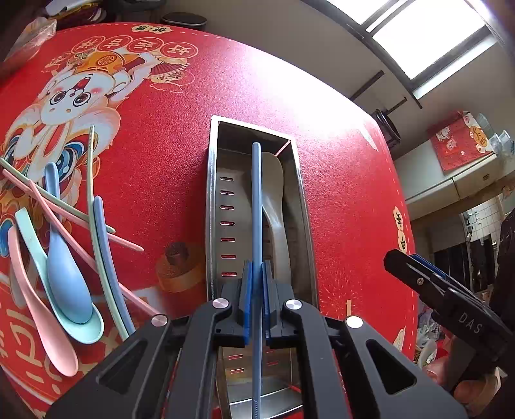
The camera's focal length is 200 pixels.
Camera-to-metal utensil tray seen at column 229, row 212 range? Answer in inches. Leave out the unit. 7.5
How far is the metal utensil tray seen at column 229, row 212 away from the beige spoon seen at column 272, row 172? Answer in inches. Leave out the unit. 2.5
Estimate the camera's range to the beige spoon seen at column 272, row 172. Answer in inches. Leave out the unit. 8.3
